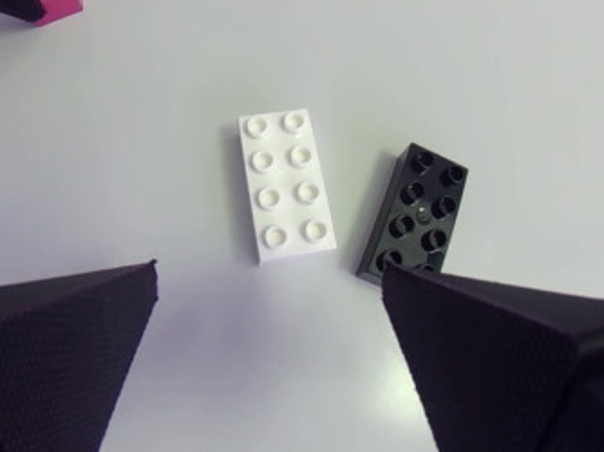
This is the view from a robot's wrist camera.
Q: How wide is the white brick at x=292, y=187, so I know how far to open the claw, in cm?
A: 3.0 centimeters
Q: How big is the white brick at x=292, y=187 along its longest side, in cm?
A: 6.2 centimeters
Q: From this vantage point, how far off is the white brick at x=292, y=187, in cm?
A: 16.8 centimeters
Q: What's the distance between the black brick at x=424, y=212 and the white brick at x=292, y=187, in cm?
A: 5.8 centimeters
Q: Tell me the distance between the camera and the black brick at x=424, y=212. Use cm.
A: 16.7 centimeters
